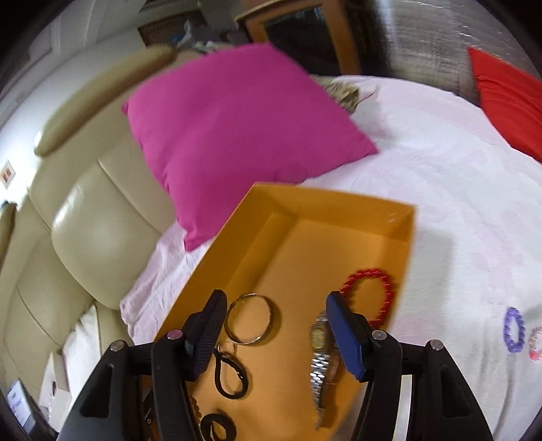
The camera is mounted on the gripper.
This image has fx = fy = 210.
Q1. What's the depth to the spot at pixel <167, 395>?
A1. It's roughly 4.2 cm from the lens.

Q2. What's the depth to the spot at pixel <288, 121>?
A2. It's roughly 28.8 cm from the lens.

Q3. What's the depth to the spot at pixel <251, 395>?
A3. It's roughly 17.0 cm from the lens.

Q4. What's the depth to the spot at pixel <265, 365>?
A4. It's roughly 18.7 cm from the lens.

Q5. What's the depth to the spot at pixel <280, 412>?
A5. It's roughly 15.2 cm from the lens.

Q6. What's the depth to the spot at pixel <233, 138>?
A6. It's roughly 26.9 cm from the lens.

